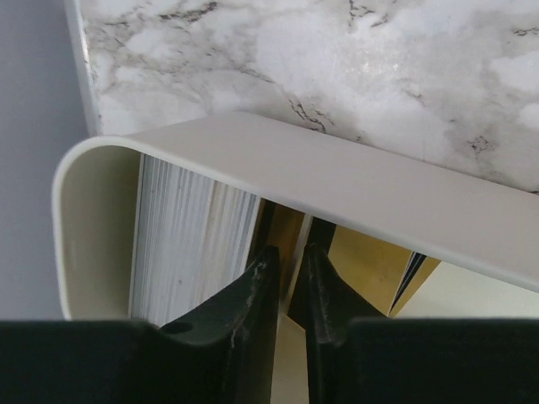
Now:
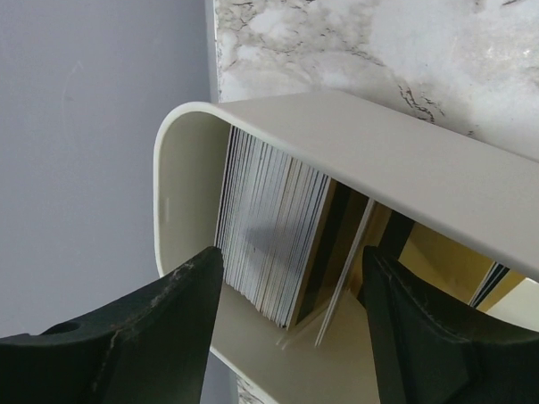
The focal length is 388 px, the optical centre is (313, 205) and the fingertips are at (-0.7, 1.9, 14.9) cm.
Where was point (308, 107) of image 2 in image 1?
[219, 131]
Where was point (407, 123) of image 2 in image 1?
[307, 136]
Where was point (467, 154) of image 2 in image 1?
[363, 160]
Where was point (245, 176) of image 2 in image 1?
[163, 206]
